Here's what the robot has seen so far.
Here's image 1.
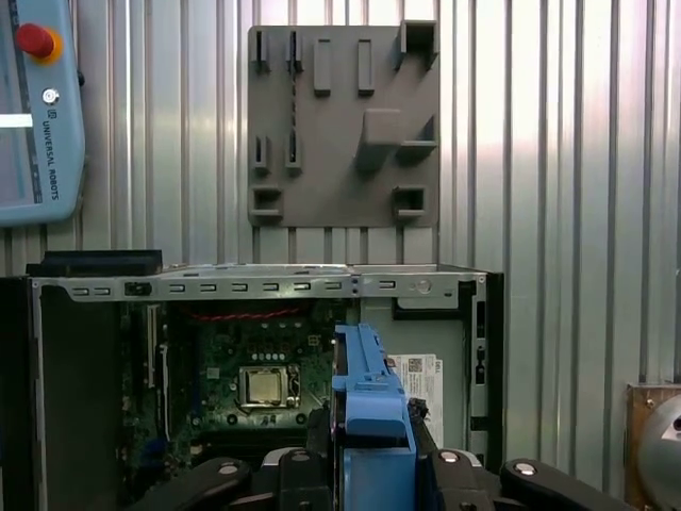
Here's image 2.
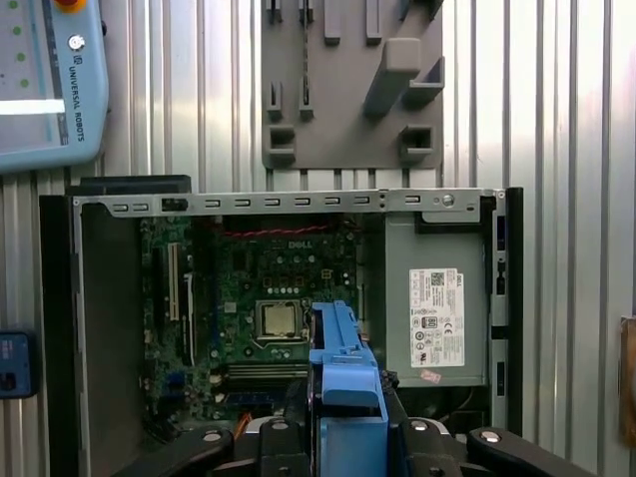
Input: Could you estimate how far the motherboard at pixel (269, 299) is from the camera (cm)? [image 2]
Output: approximately 44.4 centimetres
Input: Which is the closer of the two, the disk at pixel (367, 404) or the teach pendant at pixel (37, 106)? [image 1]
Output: the disk
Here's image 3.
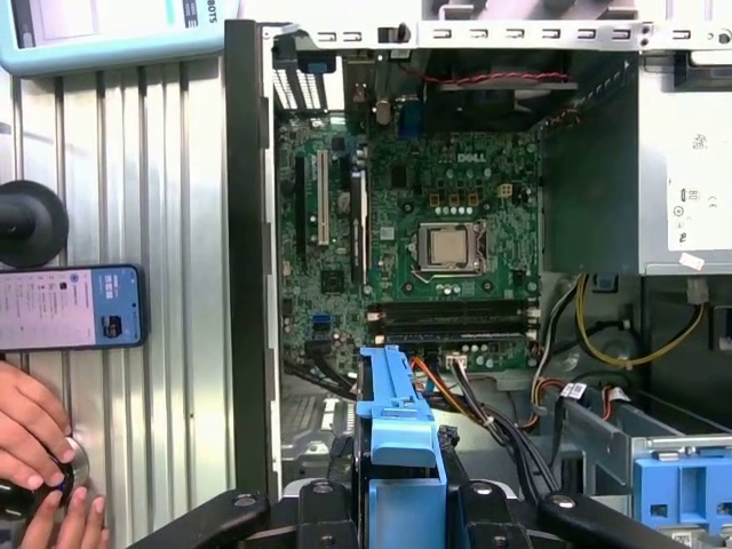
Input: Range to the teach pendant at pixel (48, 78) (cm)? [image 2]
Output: approximately 42.4 centimetres
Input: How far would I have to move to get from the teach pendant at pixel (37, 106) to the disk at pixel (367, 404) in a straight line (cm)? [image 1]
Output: approximately 47.3 centimetres
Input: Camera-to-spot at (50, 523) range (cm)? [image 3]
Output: approximately 39.6 centimetres
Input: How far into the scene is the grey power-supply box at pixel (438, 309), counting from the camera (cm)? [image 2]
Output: approximately 30.8 centimetres
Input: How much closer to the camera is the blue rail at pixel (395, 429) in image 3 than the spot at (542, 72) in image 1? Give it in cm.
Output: 33.6 centimetres
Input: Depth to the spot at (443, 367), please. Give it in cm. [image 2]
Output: approximately 30.8 centimetres
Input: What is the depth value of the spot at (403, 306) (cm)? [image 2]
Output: approximately 30.8 centimetres
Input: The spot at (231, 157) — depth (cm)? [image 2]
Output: approximately 45.9 centimetres
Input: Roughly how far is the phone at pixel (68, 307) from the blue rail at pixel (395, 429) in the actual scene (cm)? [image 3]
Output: approximately 41.3 centimetres
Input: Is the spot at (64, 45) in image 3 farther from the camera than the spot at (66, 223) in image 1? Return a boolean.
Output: false
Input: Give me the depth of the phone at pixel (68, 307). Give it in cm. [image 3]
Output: approximately 42.2 centimetres
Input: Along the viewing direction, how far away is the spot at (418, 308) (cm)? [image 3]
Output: approximately 42.0 centimetres
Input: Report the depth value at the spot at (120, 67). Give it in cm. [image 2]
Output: approximately 45.6 centimetres
